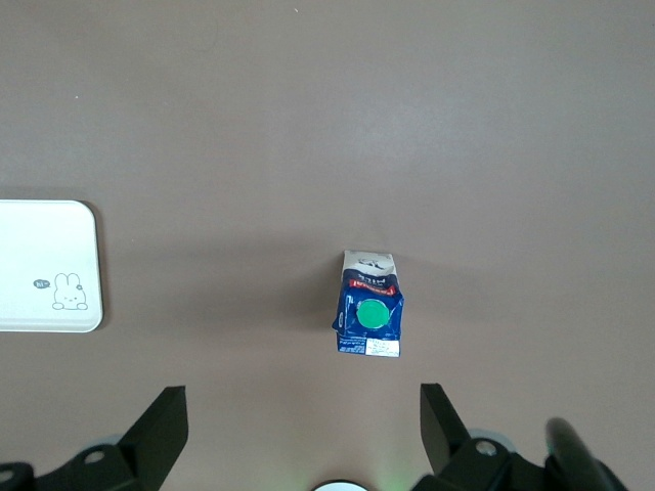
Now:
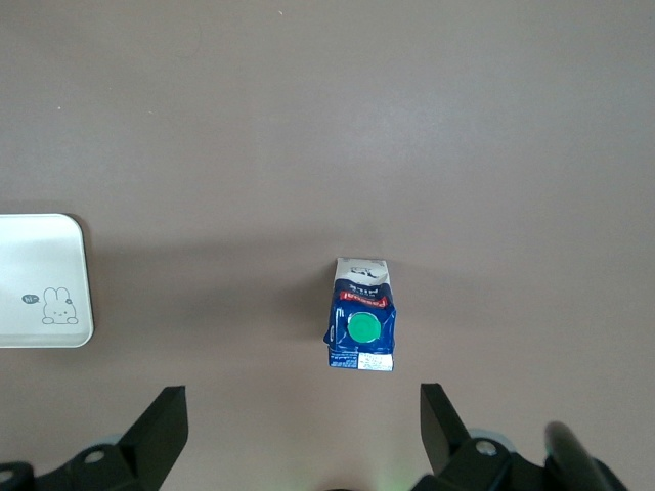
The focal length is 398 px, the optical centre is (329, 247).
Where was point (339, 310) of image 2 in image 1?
[348, 297]
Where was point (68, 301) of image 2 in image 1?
[78, 287]
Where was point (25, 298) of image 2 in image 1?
[36, 283]
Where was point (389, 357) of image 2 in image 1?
[396, 343]
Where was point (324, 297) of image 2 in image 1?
[332, 289]
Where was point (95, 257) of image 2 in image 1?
[107, 244]
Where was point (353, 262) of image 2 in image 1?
[360, 254]
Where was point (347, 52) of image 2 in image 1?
[359, 50]
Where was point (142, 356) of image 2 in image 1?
[150, 343]
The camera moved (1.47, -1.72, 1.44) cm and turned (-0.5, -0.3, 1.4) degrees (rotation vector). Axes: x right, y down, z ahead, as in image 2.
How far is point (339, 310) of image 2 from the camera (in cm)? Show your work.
Same point in image 1: (348, 297)
Lens distortion: small
Without the rotation = (348, 297) rotated by (0.5, 0.3, -1.4) degrees = (351, 293)
Disparity in y = 293 - 310 = -17 px
Pixels from centre = 293 - 247 = 46 px
Depth = (focal length * move down - pixels from centre * move ahead) / disparity = (398 * (-1.72) - 46 * 1.44) / (-17) = (-684.56 - 66.24) / (-17) = -750.8 / (-17) = 44.2 cm
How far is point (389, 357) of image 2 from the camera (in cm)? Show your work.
Same point in image 1: (396, 343)
Lens distortion: small
Without the rotation = (396, 343) rotated by (0.5, 0.3, -1.4) degrees = (400, 338)
Disparity in y = 338 - 357 = -19 px
Pixels from centre = 338 - 247 = 91 px
Depth = (focal length * move down - pixels from centre * move ahead) / disparity = (398 * (-1.72) - 91 * 1.44) / (-19) = (-684.56 - 131.04) / (-19) = -815.6 / (-19) = 42.9 cm
